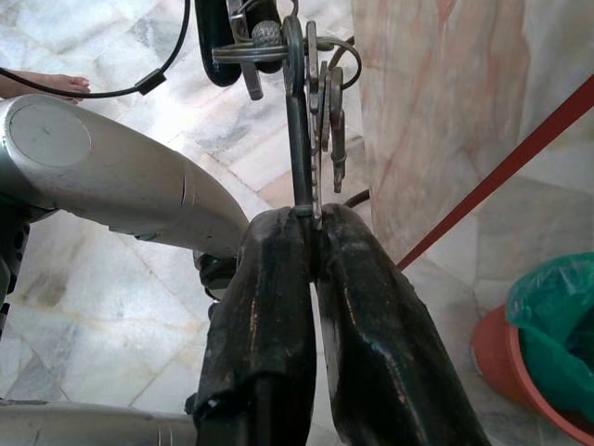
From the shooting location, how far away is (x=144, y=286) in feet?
3.005

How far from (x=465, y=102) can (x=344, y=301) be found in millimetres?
276

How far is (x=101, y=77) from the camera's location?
118.2cm

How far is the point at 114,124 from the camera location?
1.002 feet

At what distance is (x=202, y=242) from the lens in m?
0.391

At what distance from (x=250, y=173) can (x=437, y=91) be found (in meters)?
0.716

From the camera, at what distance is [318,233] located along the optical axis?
0.288 ft

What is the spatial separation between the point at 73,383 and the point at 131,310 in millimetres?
197

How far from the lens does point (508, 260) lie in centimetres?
88.2

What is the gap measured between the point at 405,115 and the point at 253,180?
59.8 centimetres

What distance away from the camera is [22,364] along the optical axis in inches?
34.63

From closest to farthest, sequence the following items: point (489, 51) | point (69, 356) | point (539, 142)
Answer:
point (539, 142), point (489, 51), point (69, 356)

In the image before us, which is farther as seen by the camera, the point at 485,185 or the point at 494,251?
the point at 494,251

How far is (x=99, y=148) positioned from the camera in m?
0.283

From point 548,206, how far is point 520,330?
462 millimetres

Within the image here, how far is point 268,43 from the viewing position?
11.0cm

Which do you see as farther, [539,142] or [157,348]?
[157,348]

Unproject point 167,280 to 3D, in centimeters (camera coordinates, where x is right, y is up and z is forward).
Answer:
(-32.0, -15.7, 91.6)

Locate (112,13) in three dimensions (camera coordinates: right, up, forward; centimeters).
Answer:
(-63.9, 69.5, 128.8)

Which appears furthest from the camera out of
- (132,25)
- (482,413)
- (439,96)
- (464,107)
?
(132,25)

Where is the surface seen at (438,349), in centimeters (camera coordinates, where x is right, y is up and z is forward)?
(2.3, -2.2, 6.0)

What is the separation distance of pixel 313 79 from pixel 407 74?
1.271 ft

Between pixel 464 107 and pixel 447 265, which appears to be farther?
pixel 447 265
